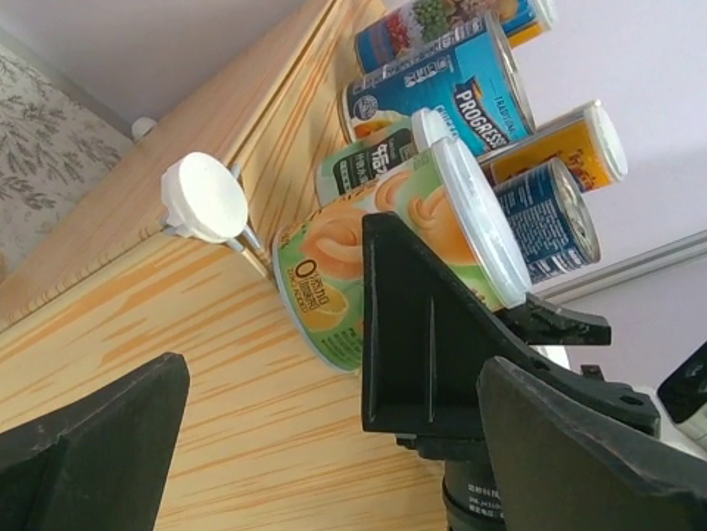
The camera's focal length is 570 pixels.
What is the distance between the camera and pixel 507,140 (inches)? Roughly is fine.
It's 15 in away.
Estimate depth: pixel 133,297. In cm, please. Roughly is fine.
About 26 cm from the camera.
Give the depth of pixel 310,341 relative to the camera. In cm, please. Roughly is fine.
About 24 cm from the camera.
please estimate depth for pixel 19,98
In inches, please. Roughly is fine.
22 in from the camera.
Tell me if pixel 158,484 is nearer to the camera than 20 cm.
Yes.
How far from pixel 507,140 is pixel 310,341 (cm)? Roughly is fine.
22 cm
